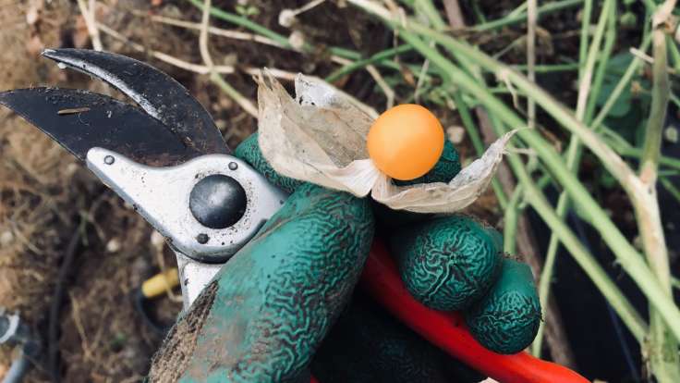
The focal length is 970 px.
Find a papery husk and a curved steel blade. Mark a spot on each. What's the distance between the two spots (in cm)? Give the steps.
Papery husk: pixel (343, 149), depth ~ 23.4 cm
Curved steel blade: pixel (150, 93), depth ~ 27.1 cm
Difference in the image plane ~ 5.6 cm
Depth difference = 27.1 - 23.4 = 3.7 cm
Straight-line distance = sqrt(difference in the image plane**2 + depth difference**2) = sqrt(5.6**2 + 3.7**2) = 6.7 cm
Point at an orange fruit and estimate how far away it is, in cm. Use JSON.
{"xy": [406, 142], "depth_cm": 21.1}
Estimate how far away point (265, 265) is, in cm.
21.9
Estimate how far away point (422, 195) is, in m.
0.221
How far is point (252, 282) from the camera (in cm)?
21.9
